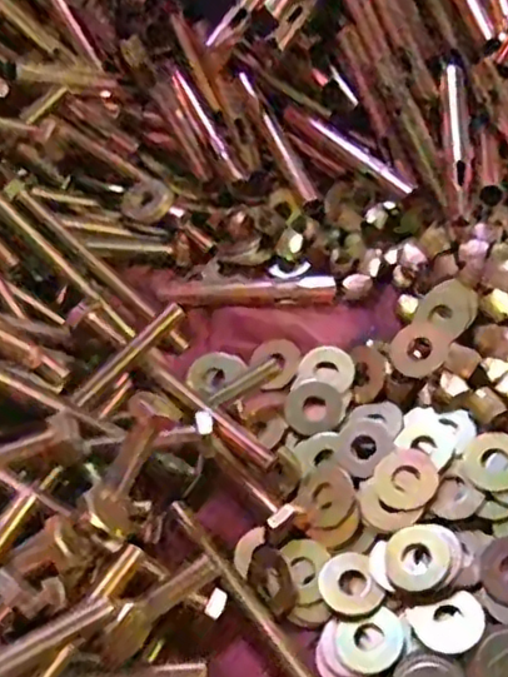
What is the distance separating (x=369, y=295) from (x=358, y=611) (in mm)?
146

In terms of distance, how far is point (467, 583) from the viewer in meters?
0.268

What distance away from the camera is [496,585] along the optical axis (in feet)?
0.877

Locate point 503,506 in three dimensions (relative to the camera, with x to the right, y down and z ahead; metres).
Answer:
(0.094, 0.063, 0.281)

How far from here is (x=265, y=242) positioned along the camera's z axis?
1.256 ft

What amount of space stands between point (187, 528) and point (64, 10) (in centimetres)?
26.8

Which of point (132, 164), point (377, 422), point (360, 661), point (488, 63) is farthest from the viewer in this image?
point (132, 164)

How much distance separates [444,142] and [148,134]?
0.518ft

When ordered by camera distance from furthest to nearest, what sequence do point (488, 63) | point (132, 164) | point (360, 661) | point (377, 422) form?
point (132, 164), point (488, 63), point (377, 422), point (360, 661)

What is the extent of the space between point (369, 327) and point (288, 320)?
0.122 feet

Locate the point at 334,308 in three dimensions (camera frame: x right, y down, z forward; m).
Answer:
(0.037, -0.013, 0.354)

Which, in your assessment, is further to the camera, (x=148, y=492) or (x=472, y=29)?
(x=472, y=29)

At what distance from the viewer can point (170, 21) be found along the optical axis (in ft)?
1.353

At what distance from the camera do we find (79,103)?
402mm

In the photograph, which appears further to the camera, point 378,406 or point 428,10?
point 428,10

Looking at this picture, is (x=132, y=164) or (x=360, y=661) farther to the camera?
(x=132, y=164)

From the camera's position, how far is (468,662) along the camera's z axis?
9.90 inches

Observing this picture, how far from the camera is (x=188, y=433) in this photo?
0.291 meters

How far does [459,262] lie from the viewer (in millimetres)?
341

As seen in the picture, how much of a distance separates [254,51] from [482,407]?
0.216 m

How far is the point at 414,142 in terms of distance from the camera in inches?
14.43

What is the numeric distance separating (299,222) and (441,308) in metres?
0.089

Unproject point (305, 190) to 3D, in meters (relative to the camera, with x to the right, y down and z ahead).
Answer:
(0.025, -0.070, 0.378)
